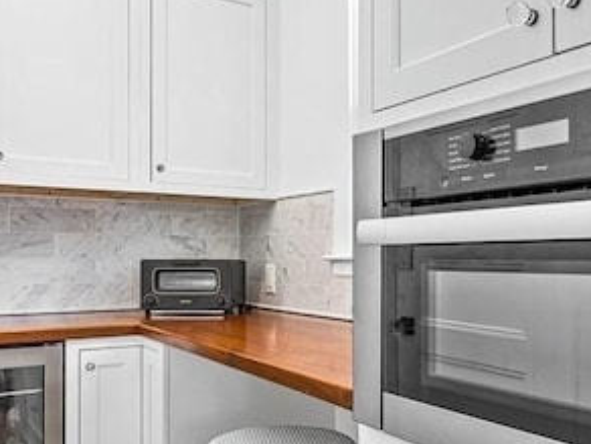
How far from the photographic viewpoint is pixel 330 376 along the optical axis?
1355 millimetres

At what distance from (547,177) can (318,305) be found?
1.92m

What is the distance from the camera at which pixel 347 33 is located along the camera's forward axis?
8.48 feet

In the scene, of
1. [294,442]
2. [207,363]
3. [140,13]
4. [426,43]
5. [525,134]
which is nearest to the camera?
[525,134]

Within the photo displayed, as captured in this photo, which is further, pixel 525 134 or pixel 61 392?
pixel 61 392

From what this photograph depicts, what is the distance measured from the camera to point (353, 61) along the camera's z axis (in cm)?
255

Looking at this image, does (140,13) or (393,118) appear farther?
(140,13)

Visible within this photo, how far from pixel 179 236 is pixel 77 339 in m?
0.89

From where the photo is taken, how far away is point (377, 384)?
1.11 meters

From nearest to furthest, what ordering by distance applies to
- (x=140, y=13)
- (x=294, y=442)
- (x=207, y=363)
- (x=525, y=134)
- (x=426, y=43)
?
1. (x=525, y=134)
2. (x=426, y=43)
3. (x=294, y=442)
4. (x=207, y=363)
5. (x=140, y=13)

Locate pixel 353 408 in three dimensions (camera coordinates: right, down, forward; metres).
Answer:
(0.10, 0.31, 1.19)

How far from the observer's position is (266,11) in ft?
9.97

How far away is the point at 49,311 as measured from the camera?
9.63 ft

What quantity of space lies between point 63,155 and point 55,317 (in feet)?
2.00

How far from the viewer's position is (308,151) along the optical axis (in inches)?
111

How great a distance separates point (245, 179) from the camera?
117 inches

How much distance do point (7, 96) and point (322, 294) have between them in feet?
4.12

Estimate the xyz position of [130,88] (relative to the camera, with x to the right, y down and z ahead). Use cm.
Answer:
(-59, -48, 278)

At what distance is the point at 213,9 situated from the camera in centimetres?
294

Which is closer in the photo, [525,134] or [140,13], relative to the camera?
[525,134]

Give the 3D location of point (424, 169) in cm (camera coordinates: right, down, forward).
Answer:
(19, -8, 104)

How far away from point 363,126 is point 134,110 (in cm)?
172

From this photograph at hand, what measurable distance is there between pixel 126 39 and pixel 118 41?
0.03m
